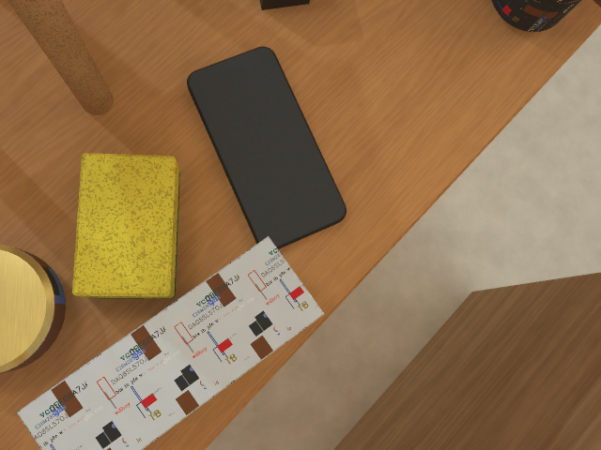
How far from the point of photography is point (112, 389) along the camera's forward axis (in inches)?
13.23

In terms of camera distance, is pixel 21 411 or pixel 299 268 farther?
pixel 299 268

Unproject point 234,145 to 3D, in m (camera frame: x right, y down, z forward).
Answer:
(-0.049, -0.059, 0.445)

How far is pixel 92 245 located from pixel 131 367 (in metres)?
0.097

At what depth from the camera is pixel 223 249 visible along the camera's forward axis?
17.32 inches

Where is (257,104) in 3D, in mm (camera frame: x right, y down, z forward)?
(-32, -91, 453)

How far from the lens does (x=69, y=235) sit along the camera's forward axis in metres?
0.430

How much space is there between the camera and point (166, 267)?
0.398 meters

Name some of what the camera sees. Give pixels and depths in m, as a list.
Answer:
- phone (266, 147): 0.448 m
- sponge (127, 227): 0.400 m

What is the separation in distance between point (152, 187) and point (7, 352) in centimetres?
13.9

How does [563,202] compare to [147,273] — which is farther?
[563,202]

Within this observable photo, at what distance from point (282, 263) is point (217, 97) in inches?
6.29

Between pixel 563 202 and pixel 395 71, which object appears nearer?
pixel 395 71

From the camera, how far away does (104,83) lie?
0.420 m

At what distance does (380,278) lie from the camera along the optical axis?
1.312 metres

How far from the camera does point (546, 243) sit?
136.6 cm

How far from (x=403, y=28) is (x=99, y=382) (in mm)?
349

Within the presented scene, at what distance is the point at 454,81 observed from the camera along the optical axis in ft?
1.581
